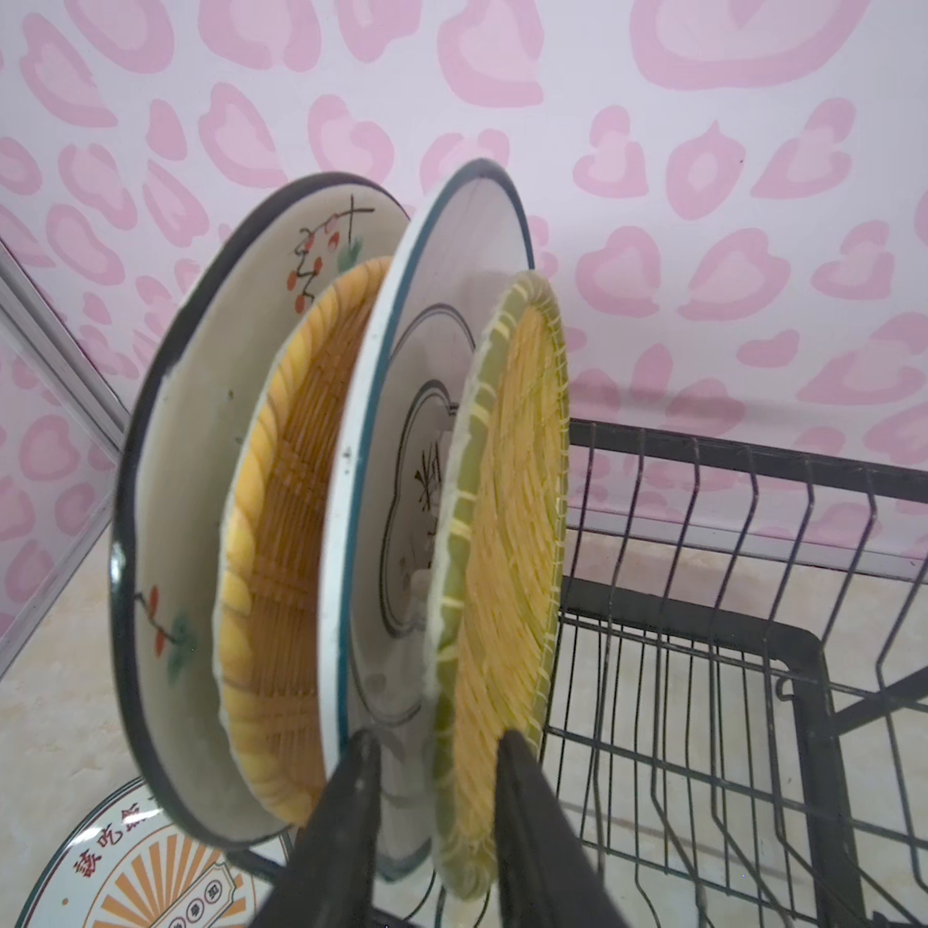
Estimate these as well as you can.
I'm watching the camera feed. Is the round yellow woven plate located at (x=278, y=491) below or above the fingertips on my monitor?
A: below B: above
B
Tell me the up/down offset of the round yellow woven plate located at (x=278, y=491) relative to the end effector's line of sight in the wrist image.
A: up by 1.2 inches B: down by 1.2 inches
A
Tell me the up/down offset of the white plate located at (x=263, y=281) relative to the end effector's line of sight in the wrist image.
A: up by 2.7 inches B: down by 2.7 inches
A
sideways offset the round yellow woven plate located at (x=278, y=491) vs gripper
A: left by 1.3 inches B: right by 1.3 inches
A
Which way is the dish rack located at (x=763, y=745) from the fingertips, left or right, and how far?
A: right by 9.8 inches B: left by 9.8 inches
A
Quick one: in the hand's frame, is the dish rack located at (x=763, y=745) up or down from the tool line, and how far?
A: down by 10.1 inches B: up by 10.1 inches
A
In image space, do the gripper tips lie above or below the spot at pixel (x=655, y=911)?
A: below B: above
B
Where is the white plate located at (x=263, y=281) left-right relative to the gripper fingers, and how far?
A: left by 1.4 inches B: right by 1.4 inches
A
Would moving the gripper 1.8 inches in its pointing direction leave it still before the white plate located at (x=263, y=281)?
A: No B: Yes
B
